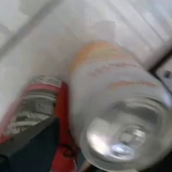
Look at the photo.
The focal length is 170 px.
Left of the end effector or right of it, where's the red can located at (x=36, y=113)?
left
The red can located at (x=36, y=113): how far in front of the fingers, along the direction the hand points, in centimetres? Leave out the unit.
1.7
